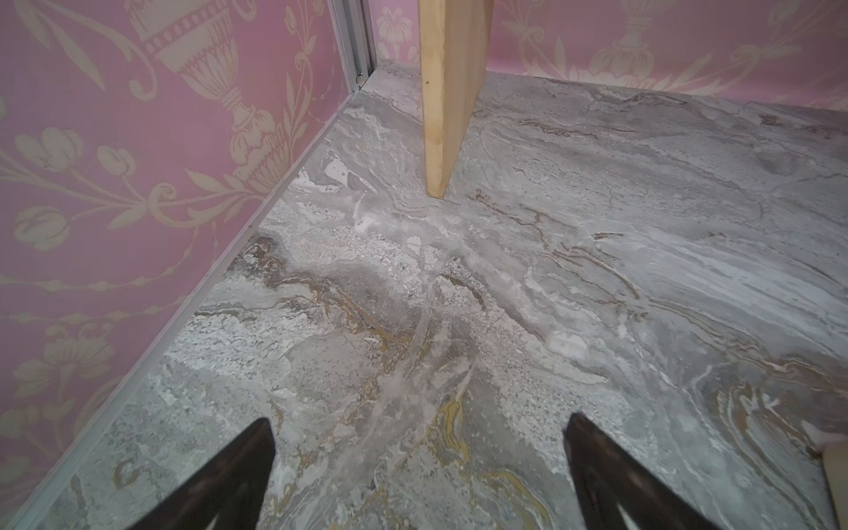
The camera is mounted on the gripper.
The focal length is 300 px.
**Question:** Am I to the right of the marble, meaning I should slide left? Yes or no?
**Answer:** No.

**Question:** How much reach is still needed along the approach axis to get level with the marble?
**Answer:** 11.8 centimetres in the pointing direction.

